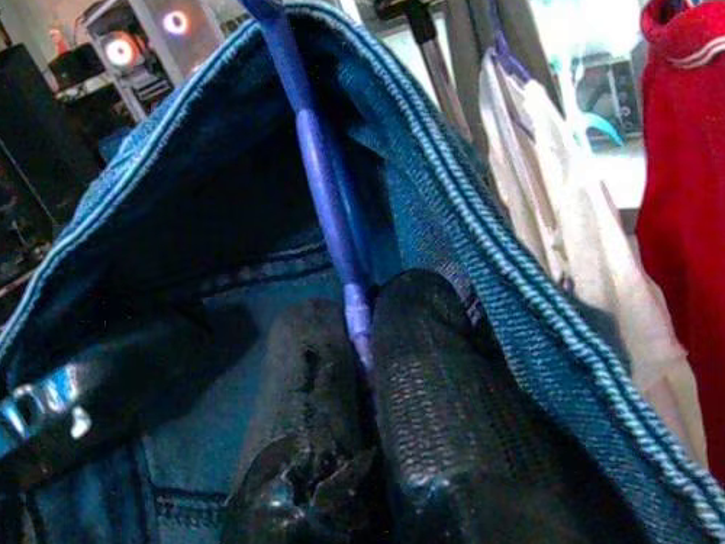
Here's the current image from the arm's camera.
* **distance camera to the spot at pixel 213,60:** 93 mm
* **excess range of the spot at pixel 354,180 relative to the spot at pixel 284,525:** 46 mm
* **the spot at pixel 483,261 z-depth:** 73 mm
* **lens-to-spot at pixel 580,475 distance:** 67 mm
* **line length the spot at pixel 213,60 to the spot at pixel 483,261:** 54 mm
